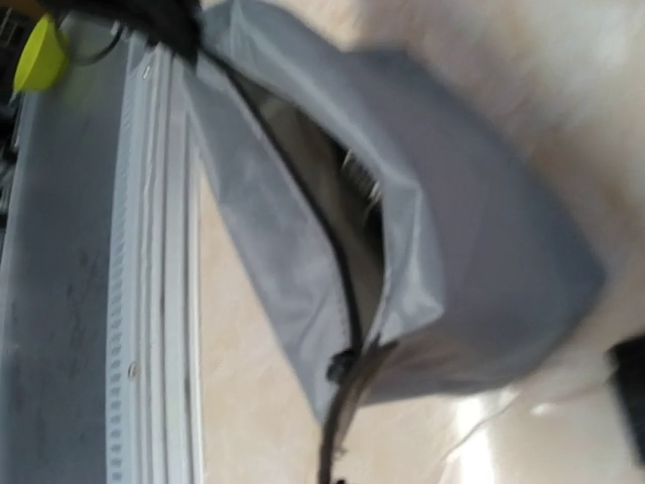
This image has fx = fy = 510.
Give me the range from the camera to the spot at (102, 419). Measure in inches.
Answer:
about 15 inches
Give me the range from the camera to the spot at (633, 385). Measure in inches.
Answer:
about 6 inches
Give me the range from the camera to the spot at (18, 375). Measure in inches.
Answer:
about 22 inches
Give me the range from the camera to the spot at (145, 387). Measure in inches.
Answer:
about 14 inches
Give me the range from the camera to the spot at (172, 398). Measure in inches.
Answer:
about 13 inches
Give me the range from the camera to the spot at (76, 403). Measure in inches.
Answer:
about 17 inches
